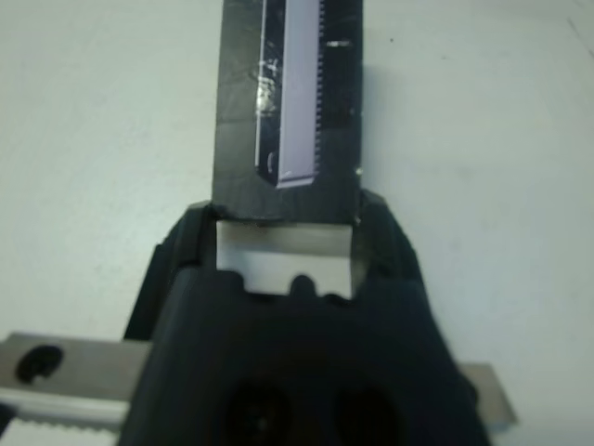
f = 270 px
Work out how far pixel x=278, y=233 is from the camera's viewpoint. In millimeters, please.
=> I'd say 112 millimeters.
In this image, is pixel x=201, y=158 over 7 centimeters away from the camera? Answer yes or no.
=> Yes.
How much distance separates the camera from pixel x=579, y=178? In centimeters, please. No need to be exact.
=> Around 12 centimeters.
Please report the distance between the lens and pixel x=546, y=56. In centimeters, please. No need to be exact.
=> The camera is 15 centimeters from pixel x=546, y=56.
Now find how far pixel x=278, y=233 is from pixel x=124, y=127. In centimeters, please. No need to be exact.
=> Around 10 centimeters, point to point.
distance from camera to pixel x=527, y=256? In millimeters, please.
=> Its depth is about 108 millimeters.
